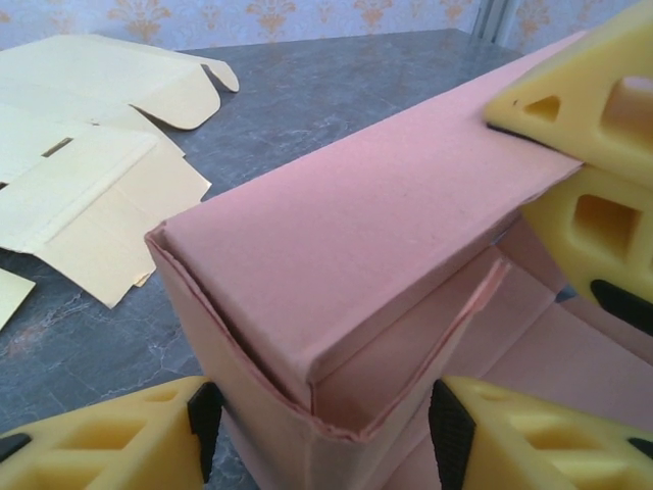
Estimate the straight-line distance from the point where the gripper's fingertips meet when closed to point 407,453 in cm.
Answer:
6.2

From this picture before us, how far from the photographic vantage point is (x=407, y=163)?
69 millimetres

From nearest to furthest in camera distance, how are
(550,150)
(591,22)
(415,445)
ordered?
1. (550,150)
2. (415,445)
3. (591,22)

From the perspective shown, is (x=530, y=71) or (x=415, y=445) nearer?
(x=530, y=71)

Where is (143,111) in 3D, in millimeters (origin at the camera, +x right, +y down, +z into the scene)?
(-123, -92, 274)

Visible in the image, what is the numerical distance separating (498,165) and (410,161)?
0.015 metres

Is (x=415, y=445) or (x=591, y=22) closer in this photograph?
(x=415, y=445)

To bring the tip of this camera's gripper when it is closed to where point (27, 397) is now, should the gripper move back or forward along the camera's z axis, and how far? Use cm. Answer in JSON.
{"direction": "forward", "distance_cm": 5.1}

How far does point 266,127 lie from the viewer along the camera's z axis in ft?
1.034

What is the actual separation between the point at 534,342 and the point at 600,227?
0.374 feet

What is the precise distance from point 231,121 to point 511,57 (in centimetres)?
39.6

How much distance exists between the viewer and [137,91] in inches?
11.31

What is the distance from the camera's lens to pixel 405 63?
45.9 centimetres

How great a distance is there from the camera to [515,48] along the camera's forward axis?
0.592m

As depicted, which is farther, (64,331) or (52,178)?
(52,178)

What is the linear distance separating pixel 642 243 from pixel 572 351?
124 millimetres

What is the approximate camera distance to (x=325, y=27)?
1.663ft

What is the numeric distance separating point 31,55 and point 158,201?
0.713 ft

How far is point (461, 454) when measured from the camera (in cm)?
7.4

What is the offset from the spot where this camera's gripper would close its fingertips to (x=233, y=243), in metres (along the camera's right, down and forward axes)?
(-0.014, -0.035, -0.035)

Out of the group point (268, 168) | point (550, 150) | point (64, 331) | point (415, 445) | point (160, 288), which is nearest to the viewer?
point (550, 150)

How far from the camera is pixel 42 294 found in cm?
17.9

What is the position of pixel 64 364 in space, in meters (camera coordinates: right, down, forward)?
(-0.100, 0.046, 0.155)

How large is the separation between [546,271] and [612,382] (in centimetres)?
5.0

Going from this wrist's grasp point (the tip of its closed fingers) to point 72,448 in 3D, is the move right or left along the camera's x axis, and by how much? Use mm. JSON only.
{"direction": "left", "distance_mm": 39}

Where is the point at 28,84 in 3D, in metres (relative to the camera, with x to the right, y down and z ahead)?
(-0.202, -0.111, 0.274)

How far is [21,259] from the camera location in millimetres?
191
